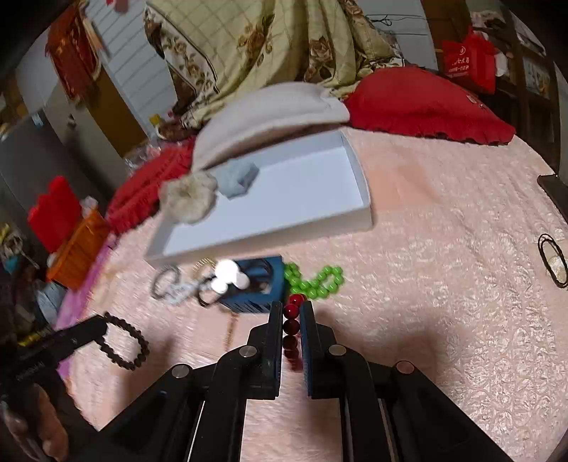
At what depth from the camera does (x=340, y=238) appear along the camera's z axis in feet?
0.748

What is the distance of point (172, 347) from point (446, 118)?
1.801 feet

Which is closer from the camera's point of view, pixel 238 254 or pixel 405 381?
pixel 405 381

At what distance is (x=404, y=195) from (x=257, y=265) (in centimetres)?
18.7

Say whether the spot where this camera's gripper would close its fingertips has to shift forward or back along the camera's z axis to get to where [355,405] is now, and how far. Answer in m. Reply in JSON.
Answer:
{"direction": "back", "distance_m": 0.079}

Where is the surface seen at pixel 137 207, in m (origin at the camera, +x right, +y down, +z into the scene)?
(-0.367, -0.111, 0.443)

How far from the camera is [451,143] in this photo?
0.259 meters

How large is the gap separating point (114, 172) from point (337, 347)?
75.63 inches

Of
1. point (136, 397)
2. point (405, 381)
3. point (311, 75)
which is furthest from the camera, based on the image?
point (311, 75)

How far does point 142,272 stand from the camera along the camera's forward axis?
0.336 meters

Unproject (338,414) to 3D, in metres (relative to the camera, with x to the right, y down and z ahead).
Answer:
(0.039, 0.120, 0.128)

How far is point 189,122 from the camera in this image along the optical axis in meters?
0.792

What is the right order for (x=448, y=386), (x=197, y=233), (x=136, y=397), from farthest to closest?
(x=197, y=233)
(x=136, y=397)
(x=448, y=386)

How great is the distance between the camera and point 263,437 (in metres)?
0.130

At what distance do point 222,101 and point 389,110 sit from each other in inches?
29.34

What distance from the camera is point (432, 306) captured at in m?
0.149

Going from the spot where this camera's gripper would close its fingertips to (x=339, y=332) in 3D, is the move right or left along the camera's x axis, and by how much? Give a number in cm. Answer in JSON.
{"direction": "right", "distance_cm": 4.3}

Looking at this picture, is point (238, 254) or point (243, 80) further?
point (243, 80)

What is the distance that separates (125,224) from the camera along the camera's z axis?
0.471 m

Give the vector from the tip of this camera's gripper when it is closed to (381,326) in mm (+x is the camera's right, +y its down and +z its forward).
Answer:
(76, 23, 29)

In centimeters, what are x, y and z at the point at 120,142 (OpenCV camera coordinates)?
(-115.7, -76.7, 106.1)

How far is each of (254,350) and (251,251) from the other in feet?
0.623

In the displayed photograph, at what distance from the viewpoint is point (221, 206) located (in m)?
0.354

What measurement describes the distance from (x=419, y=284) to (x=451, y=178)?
0.171 metres

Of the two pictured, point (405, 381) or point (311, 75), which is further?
point (311, 75)

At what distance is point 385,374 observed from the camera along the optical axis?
67 millimetres

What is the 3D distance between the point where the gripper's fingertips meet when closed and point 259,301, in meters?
0.064
